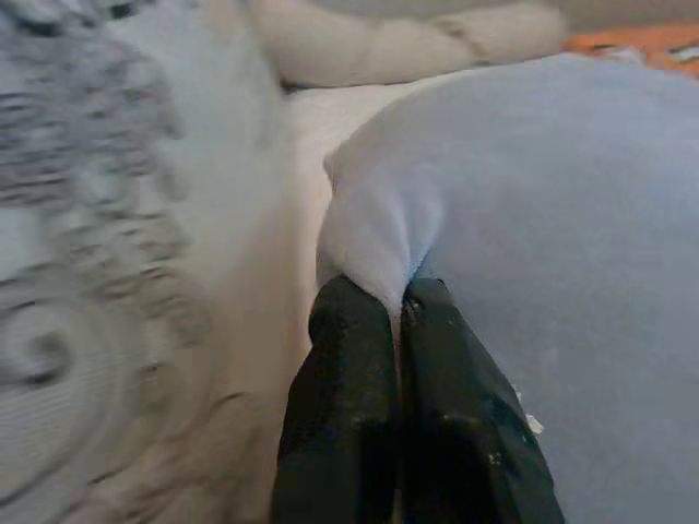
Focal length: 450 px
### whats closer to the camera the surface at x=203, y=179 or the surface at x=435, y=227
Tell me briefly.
Closer: the surface at x=435, y=227

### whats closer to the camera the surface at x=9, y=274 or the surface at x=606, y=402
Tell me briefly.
Closer: the surface at x=606, y=402

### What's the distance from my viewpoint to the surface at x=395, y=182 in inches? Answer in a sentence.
The surface at x=395, y=182 sits about 4.3 inches away.

